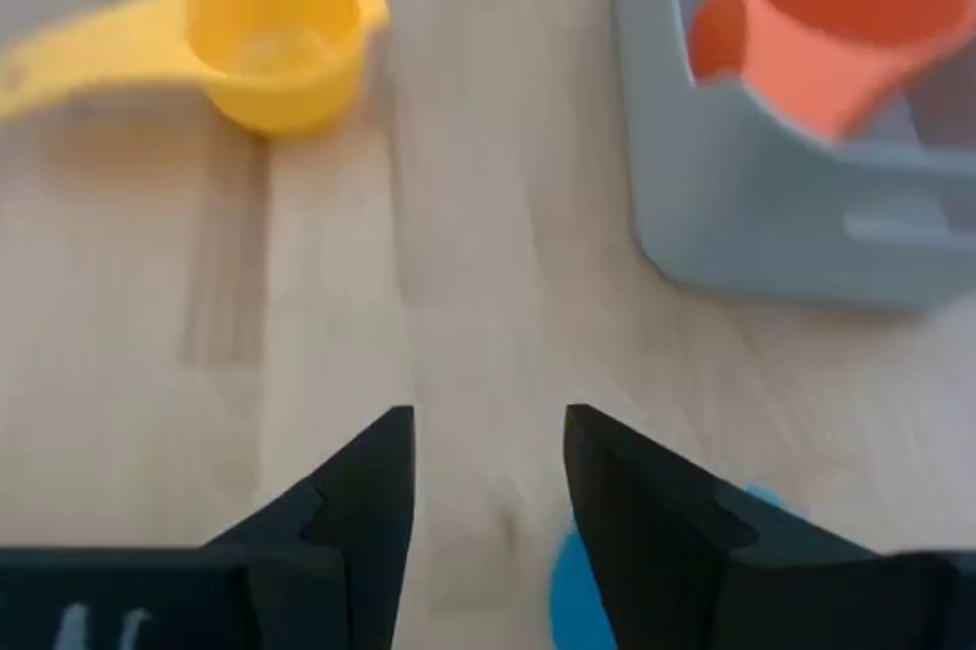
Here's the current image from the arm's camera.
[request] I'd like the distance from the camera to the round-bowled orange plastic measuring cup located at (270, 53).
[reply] Approx. 0.232m.
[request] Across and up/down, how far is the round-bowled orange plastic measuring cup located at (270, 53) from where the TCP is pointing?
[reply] Left: 0.075m, then up: 0.077m.
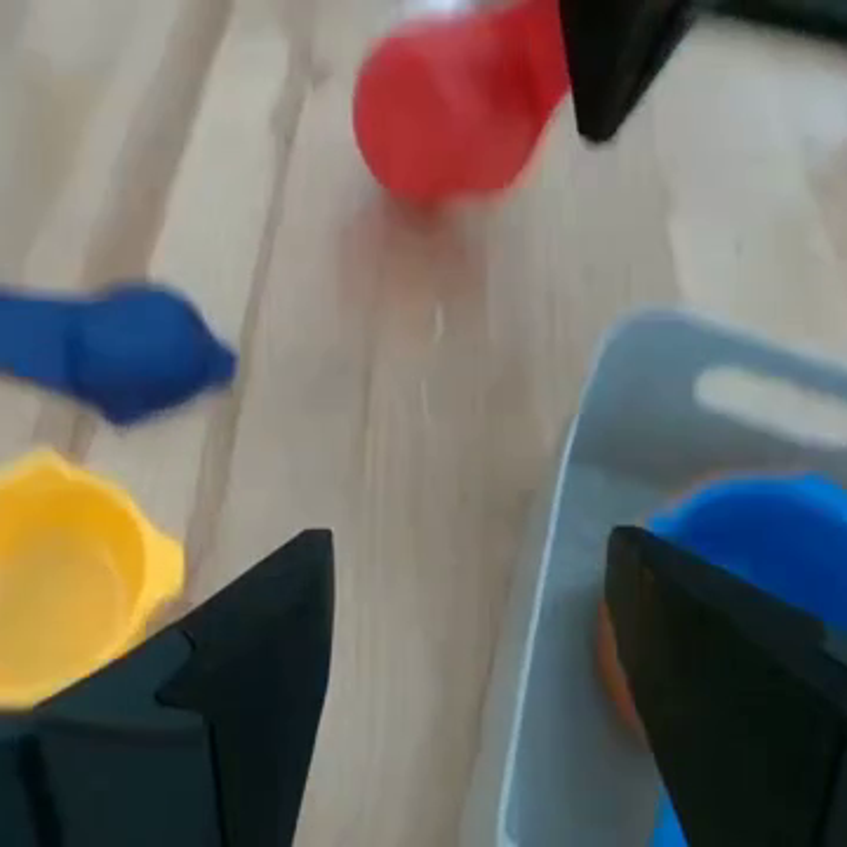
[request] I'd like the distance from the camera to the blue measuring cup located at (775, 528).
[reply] Approx. 0.226m.
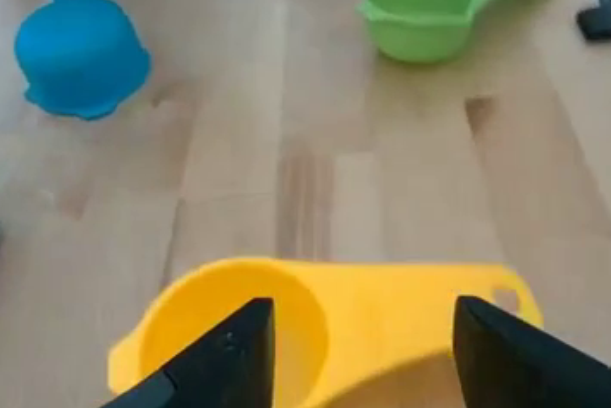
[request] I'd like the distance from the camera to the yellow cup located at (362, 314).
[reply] Approx. 0.174m.
